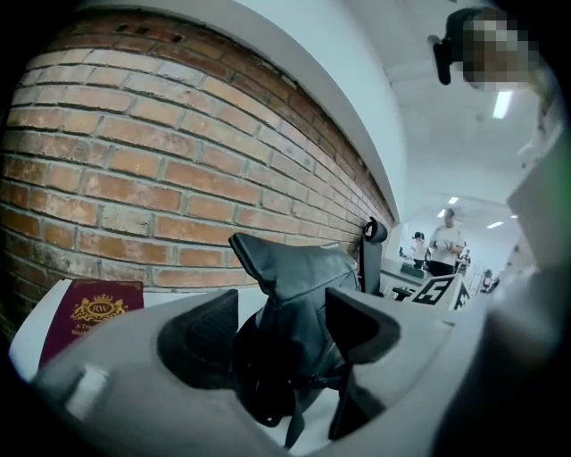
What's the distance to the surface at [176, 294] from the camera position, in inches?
10.0 inches
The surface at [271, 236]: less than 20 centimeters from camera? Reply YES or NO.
NO
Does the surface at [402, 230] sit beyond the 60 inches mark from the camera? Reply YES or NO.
YES
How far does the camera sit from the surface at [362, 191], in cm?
82.7 centimeters
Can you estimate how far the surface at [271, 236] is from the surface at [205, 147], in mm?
297 millimeters
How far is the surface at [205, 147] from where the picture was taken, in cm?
24.7 centimeters
